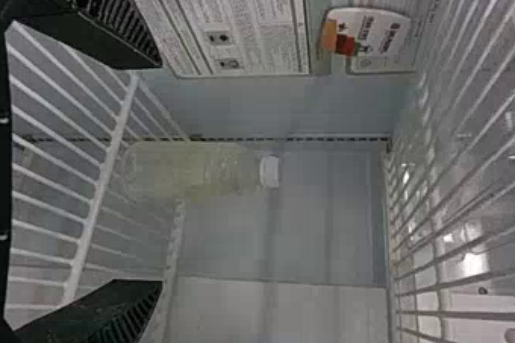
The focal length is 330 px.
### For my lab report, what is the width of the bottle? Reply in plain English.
Approximately 5.4 centimetres.

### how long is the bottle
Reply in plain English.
15.3 centimetres end to end.

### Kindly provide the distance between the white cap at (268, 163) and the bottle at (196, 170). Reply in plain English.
I'd say 6.9 centimetres.

